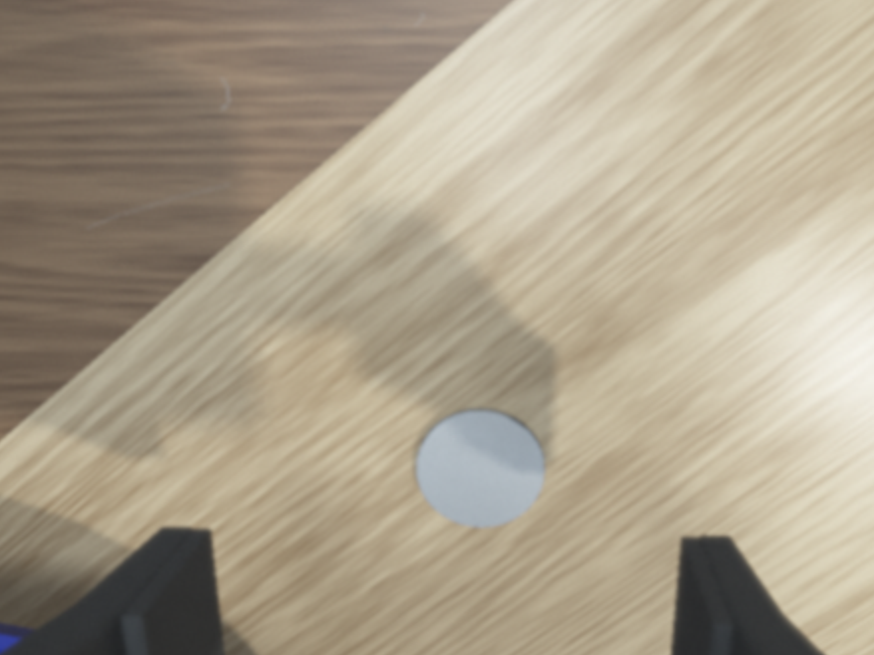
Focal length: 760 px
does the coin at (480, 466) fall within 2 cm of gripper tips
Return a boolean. false
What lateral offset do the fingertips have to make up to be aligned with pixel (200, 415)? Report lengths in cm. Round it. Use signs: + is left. 5
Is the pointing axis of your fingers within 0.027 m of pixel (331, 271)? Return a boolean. false
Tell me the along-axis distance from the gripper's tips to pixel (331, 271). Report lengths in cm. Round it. 4
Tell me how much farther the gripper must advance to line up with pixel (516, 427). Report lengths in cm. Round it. 4
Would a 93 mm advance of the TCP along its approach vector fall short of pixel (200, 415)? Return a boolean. false
